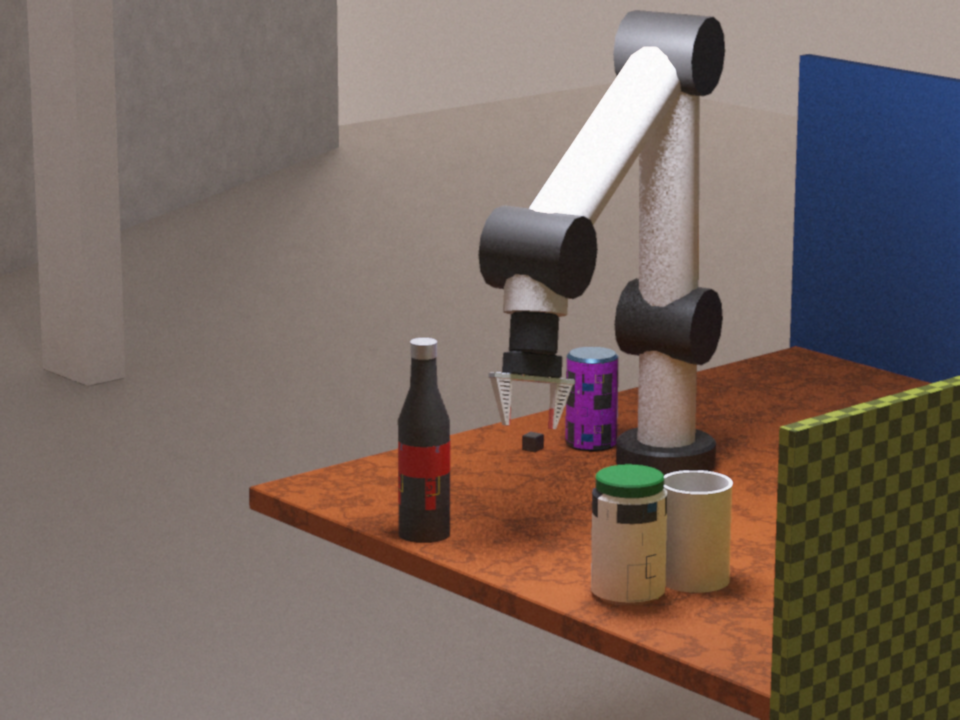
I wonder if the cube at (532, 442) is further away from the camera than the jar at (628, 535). yes
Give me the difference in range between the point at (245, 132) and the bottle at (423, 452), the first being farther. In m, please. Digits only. 4.76
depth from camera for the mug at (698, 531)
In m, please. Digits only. 2.93
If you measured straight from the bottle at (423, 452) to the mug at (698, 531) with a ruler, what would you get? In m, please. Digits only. 0.34
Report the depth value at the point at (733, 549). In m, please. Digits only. 3.08
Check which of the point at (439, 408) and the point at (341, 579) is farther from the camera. point at (341, 579)
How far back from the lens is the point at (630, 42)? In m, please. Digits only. 3.19
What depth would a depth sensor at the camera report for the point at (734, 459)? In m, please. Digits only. 3.40
